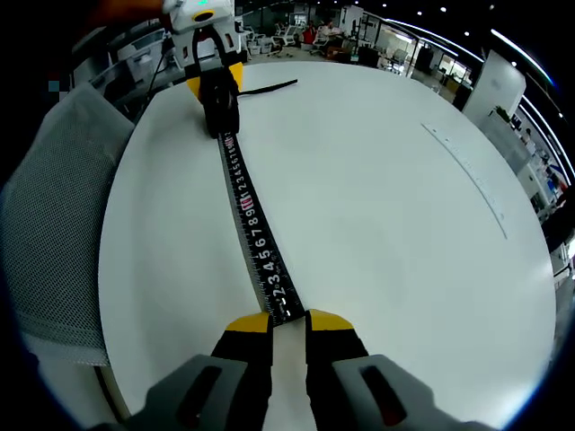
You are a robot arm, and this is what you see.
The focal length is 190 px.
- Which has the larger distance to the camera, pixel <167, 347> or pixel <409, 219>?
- I'd go with pixel <409, 219>.
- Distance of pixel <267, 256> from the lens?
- I'd estimate 14.2 cm.
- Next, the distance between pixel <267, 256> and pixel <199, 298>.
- About 6.4 cm, straight-line.
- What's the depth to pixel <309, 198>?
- It's 17.9 cm away.
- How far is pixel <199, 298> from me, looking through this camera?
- The depth is 12.8 cm.
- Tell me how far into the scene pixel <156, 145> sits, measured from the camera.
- I'd estimate 22.2 cm.
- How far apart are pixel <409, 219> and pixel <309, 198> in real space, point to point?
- About 10.9 cm, straight-line.
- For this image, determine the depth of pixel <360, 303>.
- Estimated at 13.2 cm.
